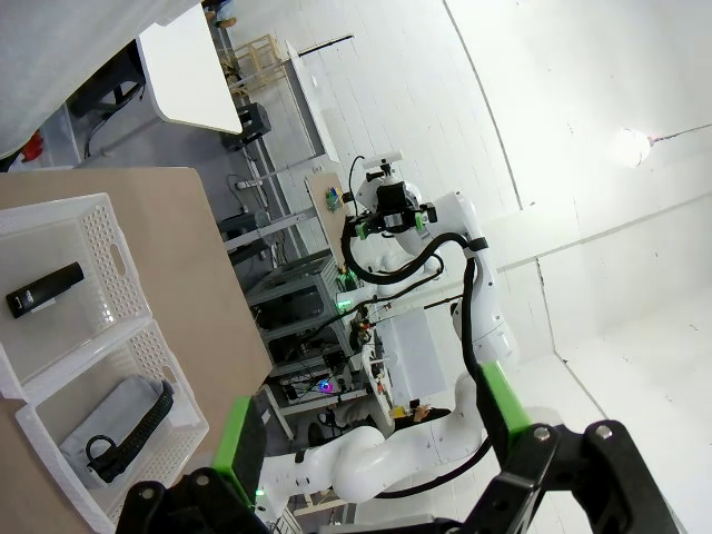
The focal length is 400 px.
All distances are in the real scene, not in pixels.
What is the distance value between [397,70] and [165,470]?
4071mm

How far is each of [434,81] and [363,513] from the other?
409.3 centimetres

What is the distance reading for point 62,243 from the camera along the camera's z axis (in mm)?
498

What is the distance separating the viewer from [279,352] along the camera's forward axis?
305.4 cm

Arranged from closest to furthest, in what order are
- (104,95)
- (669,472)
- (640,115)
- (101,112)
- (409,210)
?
(409,210) → (104,95) → (101,112) → (669,472) → (640,115)

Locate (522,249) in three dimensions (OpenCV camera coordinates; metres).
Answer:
(1.767, -0.254, 4.122)

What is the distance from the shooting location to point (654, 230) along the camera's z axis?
3807mm

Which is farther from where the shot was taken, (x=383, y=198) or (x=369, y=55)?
(x=369, y=55)

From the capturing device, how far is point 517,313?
4.324 m

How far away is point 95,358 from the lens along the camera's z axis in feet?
1.416

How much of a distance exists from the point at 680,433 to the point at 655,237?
244.0 cm

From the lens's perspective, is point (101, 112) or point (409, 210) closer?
point (409, 210)

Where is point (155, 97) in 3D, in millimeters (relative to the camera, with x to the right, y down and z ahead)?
(-511, -442, 860)

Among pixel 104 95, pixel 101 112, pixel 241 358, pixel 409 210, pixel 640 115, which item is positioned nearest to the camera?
pixel 409 210

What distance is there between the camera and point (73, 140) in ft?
4.480

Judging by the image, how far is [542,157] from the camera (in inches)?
149.79

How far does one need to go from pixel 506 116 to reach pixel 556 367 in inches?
112.22

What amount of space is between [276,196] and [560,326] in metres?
3.499

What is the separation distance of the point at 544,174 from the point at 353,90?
7.129 ft

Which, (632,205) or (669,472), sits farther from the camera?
(632,205)

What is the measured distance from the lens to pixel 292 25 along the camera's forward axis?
145.96 inches

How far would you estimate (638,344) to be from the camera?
371.9cm

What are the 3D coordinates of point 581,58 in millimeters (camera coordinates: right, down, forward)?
(2365, -2281, 3403)
